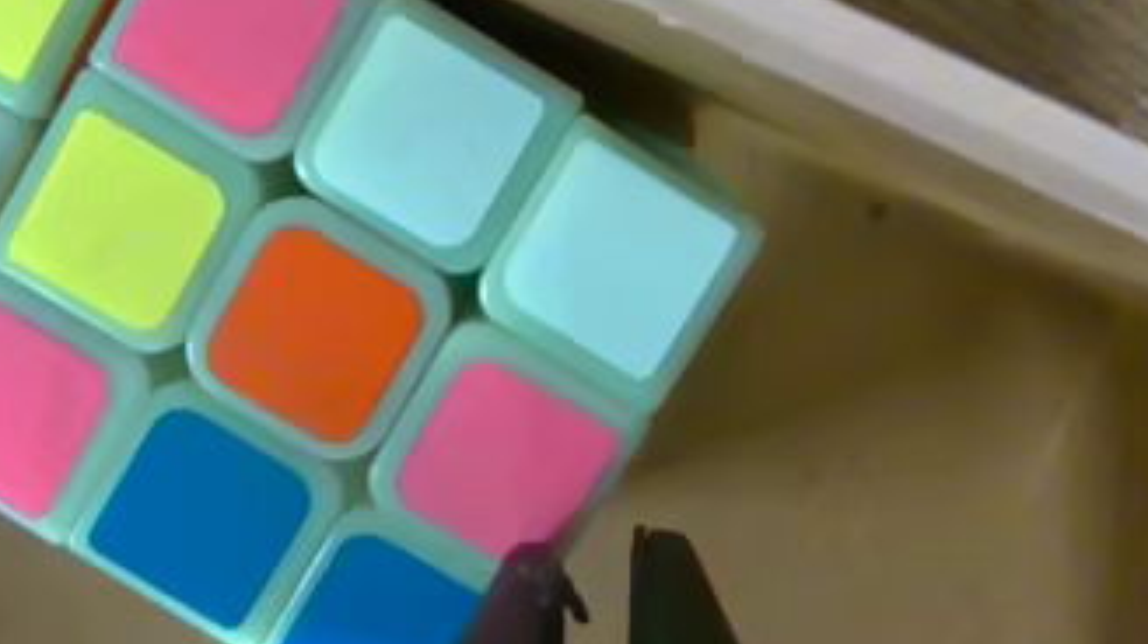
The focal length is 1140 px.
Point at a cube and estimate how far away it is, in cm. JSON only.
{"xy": [428, 138], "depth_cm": 9.6}
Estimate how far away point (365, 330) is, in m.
0.097
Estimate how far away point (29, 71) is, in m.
0.096
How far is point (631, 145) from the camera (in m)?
0.097
